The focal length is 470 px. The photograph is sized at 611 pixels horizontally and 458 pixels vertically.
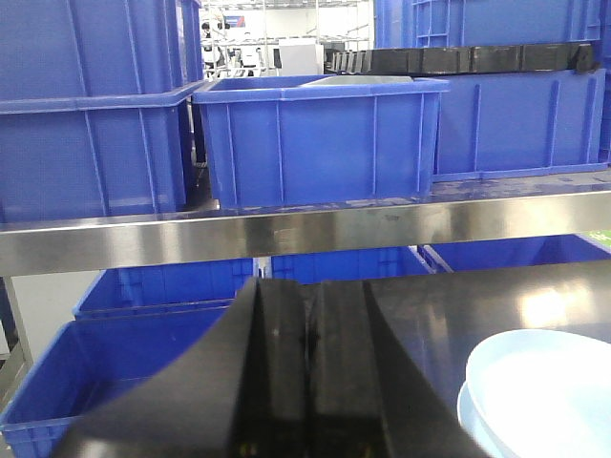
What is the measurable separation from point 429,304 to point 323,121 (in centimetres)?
27.7

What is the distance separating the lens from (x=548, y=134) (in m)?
0.79

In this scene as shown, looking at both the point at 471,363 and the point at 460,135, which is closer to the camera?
the point at 471,363

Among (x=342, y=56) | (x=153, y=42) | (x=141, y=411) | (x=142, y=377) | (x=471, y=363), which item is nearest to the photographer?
(x=141, y=411)

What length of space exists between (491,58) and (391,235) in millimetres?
339

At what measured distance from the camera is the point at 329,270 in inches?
55.14

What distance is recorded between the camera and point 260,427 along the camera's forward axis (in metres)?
0.08

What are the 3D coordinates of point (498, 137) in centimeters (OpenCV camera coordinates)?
(33.8, -11.7, 78.2)

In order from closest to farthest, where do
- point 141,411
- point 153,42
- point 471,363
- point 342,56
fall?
point 141,411, point 471,363, point 153,42, point 342,56

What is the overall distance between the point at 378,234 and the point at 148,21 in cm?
39.8

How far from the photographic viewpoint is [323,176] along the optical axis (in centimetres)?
67.0

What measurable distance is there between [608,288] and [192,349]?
26.04 inches

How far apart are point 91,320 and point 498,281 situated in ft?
2.85

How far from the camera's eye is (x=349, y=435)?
71mm

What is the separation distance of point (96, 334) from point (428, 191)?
821 millimetres

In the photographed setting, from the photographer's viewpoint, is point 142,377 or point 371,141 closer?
point 371,141

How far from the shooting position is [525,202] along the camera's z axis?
0.63m

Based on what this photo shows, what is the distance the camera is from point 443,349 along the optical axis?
1.626 feet

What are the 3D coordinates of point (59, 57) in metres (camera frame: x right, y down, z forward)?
(-0.285, -0.185, 0.581)

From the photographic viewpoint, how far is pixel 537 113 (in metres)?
0.78

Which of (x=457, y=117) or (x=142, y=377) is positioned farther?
(x=142, y=377)

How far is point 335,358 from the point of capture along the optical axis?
0.09 m

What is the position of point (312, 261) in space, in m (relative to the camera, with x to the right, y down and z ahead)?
(0.057, 0.159, 1.406)
